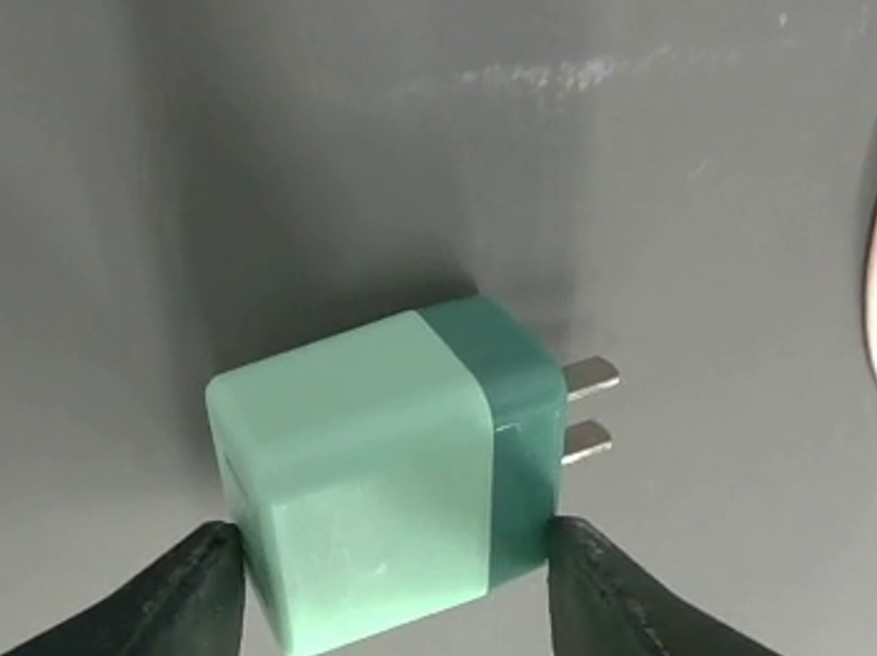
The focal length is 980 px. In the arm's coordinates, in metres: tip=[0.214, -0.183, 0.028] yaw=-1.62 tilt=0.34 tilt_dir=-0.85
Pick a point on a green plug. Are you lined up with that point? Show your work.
Green plug: pixel (374, 479)
Where the gripper would land: (392, 540)
Offset right in the picture ≈ -0.005 m
Offset up in the picture ≈ 0.024 m
Picture right, in the arm's axes = (cos(yaw), sin(yaw)) = (cos(-1.62), sin(-1.62)) = (-0.049, -0.999)
Picture up, in the arm's axes = (-sin(yaw), cos(yaw)) = (0.999, -0.049)
Move = offset right × picture right + offset up × picture up = -0.005 × (-0.049, -0.999) + 0.024 × (0.999, -0.049) = (0.024, 0.004) m
New position = tip + move = (0.214, -0.183) + (0.024, 0.004) = (0.238, -0.179) m
Distance to move = √(0.024² + 0.004²) = 0.024 m
Lined up (within 0.02 m)? 0.024 ≥ 0.02, so no
